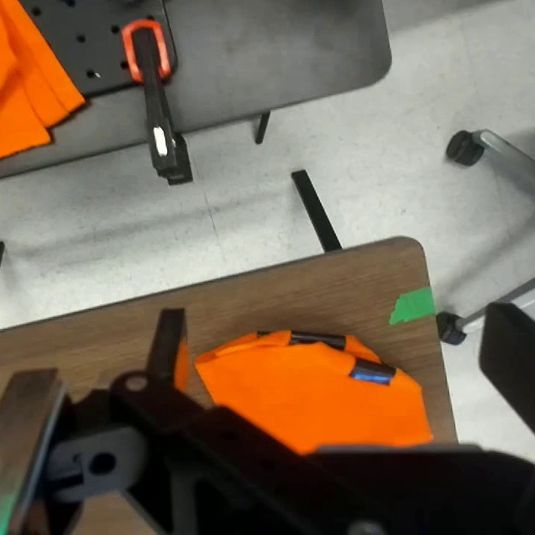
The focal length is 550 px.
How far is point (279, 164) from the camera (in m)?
1.196
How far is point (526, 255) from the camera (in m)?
1.238
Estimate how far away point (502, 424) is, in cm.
133.3
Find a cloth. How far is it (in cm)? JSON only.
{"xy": [313, 387], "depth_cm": 48.1}
